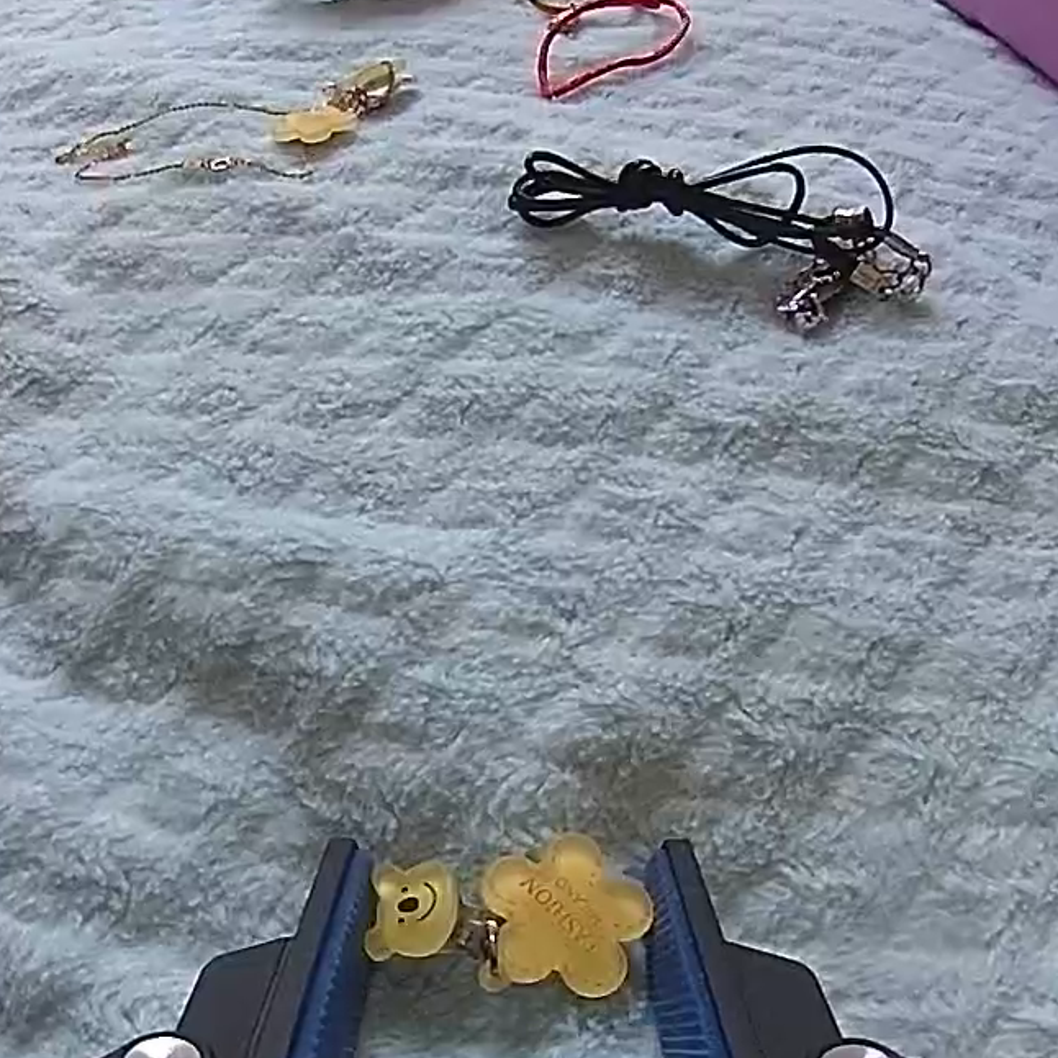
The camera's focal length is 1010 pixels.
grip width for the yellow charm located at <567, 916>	0.018 metres
